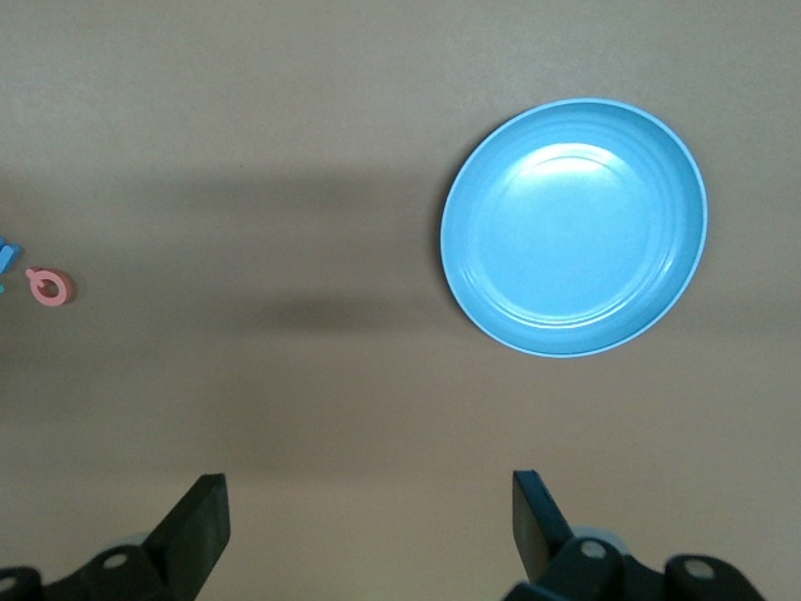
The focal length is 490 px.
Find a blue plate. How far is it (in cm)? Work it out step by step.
Position in the image: (573, 219)
Edge pixels: (442, 227), (706, 227)
Span in the image = 706 - 442 = 264 px
Physical span ≈ 19.5 cm
Depth = focal length · physical span / span in the image = 490 · 19.5 / 264 = 36.2 cm
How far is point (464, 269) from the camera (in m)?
0.389
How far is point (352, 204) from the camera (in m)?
0.390
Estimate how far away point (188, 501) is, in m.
0.129
